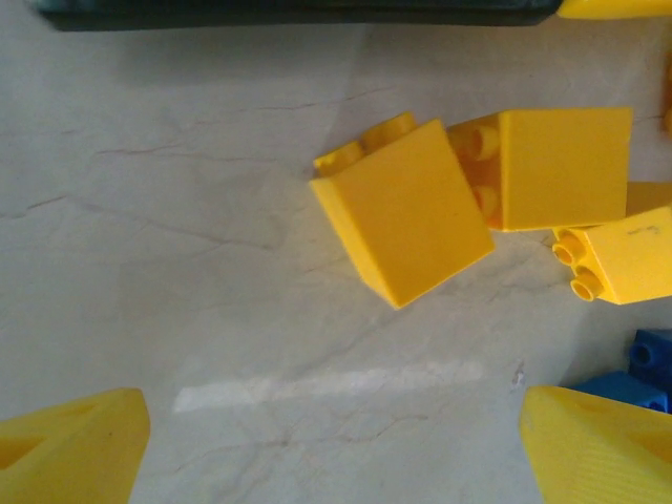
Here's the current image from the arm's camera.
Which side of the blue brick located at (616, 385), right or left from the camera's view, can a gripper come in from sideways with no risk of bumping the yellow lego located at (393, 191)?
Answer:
Right.
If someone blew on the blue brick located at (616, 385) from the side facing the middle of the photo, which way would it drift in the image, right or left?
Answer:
Right.
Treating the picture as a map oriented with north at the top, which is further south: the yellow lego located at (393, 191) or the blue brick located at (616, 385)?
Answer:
The blue brick.
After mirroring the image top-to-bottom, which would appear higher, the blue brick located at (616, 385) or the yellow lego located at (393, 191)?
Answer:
The blue brick.
